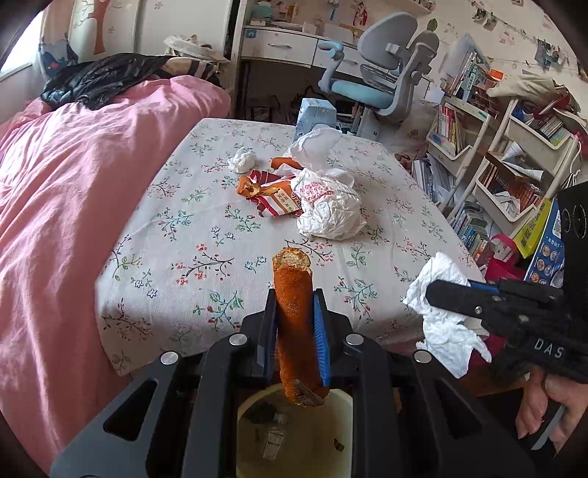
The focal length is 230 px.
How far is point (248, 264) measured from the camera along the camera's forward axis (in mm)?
215

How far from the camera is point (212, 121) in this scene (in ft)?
1.557

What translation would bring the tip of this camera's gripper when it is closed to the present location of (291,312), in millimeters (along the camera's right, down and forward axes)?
(0, 0, -26)

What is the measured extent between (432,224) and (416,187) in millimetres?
128

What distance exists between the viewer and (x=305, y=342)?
0.100m

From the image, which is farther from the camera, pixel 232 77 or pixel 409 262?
pixel 232 77

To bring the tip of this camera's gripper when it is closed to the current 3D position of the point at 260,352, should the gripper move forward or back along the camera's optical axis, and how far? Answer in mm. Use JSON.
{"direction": "back", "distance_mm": 56}

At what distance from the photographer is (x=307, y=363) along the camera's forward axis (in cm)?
9.7

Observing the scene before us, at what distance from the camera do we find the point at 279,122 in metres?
1.477

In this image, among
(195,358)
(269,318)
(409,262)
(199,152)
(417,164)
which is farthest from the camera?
(417,164)

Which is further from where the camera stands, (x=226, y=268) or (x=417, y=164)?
(x=417, y=164)

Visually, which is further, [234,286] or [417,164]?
[417,164]

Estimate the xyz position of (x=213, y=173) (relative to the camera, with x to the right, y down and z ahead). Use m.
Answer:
(-0.120, -0.099, 0.319)

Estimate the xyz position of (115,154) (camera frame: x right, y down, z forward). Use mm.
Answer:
(-263, -125, 242)

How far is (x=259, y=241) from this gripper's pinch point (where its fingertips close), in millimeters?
121

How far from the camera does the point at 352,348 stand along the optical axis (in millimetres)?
73

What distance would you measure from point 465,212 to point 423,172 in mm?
313

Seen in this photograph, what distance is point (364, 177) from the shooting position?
15.93 inches

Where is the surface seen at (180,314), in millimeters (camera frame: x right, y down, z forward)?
(-93, 63, 166)

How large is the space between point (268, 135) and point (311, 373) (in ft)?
1.555

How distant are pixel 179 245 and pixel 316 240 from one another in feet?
0.499

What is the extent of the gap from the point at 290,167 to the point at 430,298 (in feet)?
0.874

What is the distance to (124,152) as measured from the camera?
0.258 metres

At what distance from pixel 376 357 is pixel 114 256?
0.246m

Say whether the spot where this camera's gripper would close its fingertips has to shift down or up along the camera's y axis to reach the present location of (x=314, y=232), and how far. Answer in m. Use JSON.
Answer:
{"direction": "up", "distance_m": 0.042}

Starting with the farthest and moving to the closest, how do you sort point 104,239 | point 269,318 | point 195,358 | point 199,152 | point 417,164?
point 417,164, point 199,152, point 104,239, point 269,318, point 195,358

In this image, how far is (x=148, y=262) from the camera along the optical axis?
0.618 ft
